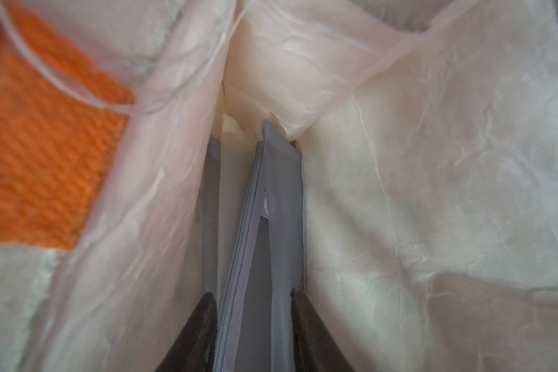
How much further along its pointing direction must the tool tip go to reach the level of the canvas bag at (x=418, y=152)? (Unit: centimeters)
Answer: About 8.0 centimeters
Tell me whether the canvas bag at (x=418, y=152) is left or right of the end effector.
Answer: Right
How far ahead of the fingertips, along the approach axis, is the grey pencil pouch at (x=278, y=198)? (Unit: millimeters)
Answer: About 107 millimeters
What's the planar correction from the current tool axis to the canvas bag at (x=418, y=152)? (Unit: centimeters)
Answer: 11.1 centimeters right, 3.7 centimeters up
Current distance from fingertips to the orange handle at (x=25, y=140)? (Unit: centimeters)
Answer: About 9.0 centimeters
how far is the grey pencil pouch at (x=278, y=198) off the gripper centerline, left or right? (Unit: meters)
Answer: 0.022 meters right
